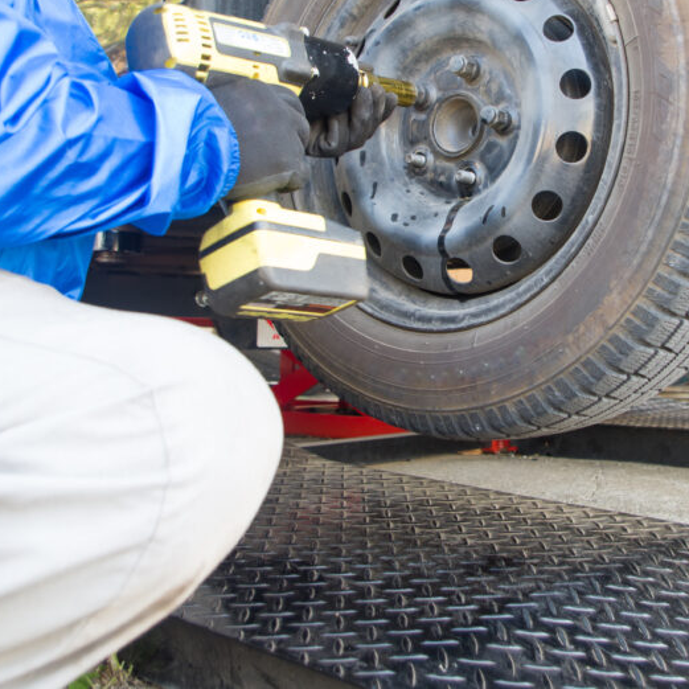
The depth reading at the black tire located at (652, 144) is 919 millimeters.
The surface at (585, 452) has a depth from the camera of 1673 millimeters.
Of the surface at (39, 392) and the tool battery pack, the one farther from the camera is the tool battery pack.
